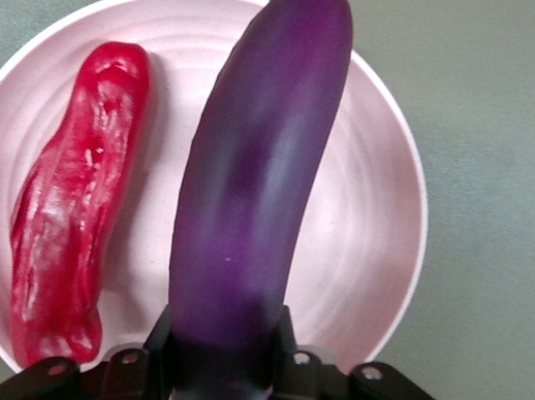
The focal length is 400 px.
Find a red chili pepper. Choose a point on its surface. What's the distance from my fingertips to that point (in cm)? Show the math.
Where the fingertips would meet: at (226, 343), depth ≈ 16.4 cm
Red chili pepper: at (67, 203), depth ≈ 15.0 cm
Ahead = object depth - fingertip depth = 15.0 - 16.4 = -1.4 cm
Right of the fingertips ≈ -5.9 cm
Down from the fingertips ≈ -5.8 cm
Distance = √(ahead² + right² + down²) = √((-1.4)² + (-5.9)² + (-5.8)²) = 8.4 cm
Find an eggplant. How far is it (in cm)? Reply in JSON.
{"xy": [260, 138], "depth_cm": 10.6}
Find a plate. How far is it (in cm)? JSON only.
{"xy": [356, 264], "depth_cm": 19.4}
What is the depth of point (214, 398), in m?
0.128
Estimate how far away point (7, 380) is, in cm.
10.4
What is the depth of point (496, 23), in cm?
18.6
